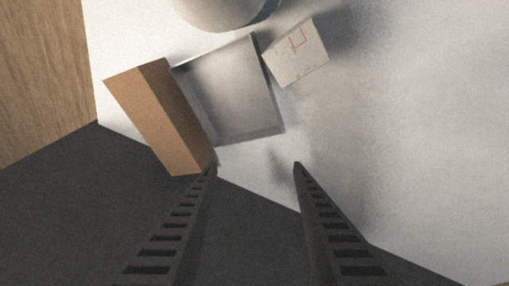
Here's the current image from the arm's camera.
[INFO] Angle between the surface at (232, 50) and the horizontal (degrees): 0 deg
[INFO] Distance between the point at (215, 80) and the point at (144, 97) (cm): 9.3 cm
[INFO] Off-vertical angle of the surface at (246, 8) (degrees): 33 deg
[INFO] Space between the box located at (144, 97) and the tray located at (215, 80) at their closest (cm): 1.4 cm
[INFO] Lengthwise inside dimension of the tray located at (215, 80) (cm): 12.7 cm
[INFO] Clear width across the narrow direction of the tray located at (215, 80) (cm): 11.2 cm
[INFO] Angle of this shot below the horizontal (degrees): 53 deg
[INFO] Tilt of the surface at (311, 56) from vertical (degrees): 90 deg
